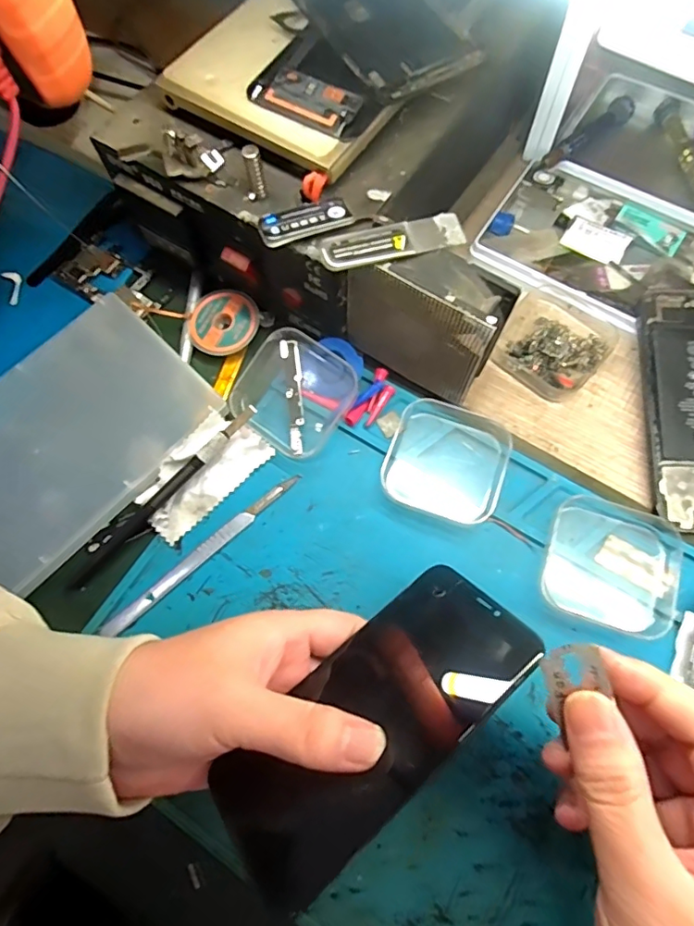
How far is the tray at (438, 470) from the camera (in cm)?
29.3
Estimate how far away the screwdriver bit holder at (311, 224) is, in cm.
25.5
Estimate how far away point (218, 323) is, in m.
0.327
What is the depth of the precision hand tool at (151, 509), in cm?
29.0
